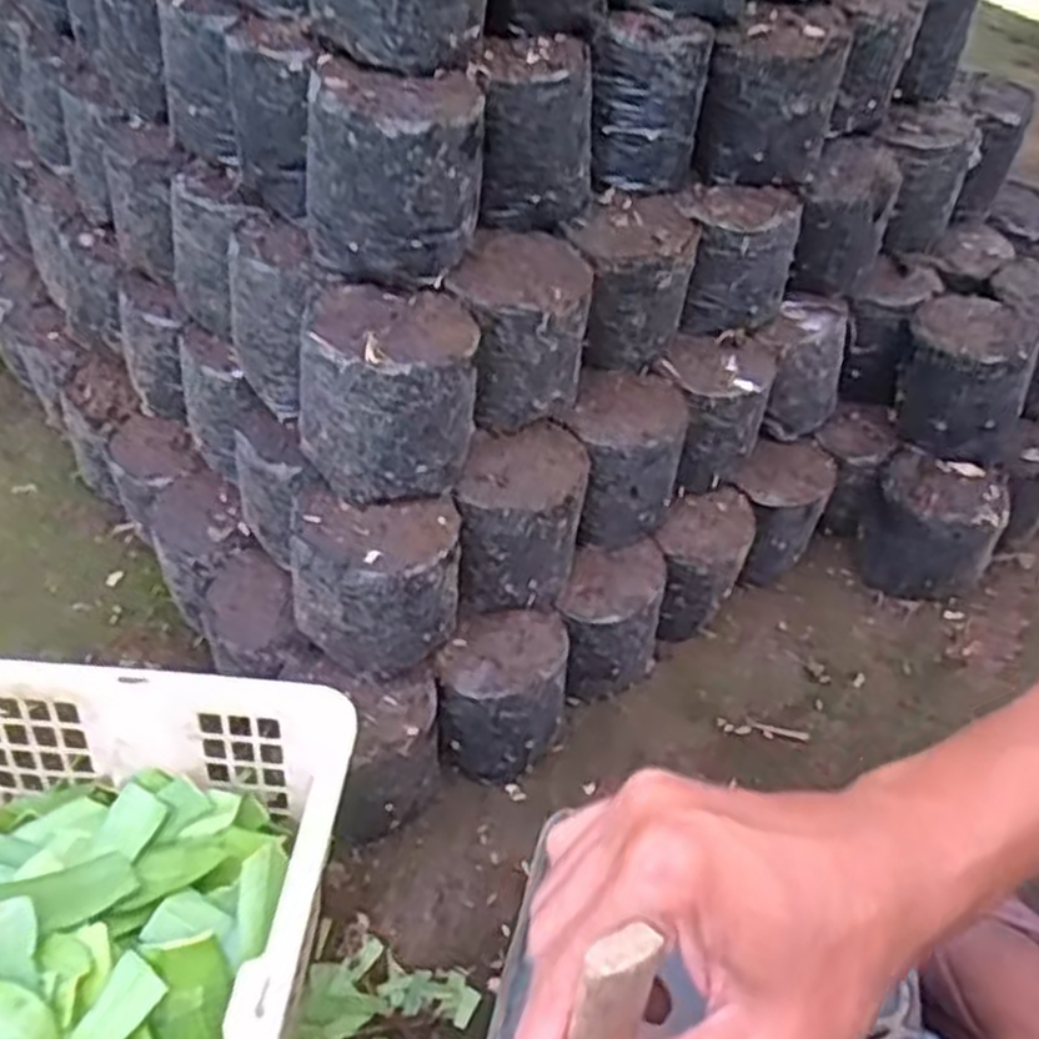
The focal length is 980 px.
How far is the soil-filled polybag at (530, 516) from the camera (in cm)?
62.8
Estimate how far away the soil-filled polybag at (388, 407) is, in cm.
56.5
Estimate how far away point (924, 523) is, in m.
0.742
